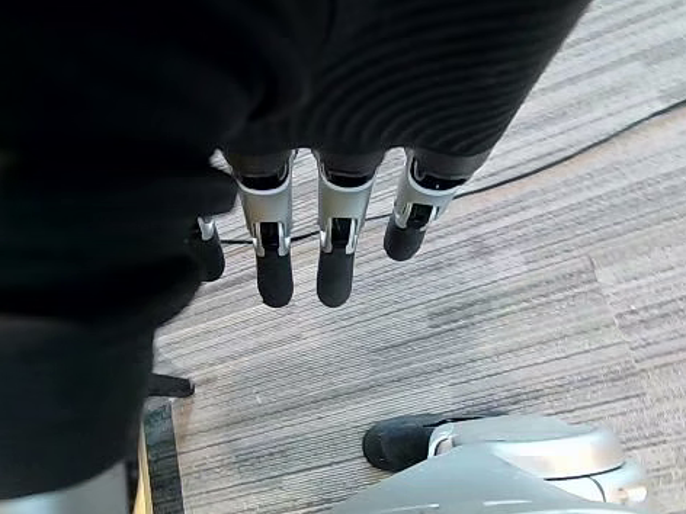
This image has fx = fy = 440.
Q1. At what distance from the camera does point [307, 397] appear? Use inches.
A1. around 22.1 inches

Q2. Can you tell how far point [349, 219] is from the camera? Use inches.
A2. around 6.2 inches

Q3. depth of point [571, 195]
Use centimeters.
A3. around 55.5 centimeters

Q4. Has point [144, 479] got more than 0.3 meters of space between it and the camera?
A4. yes

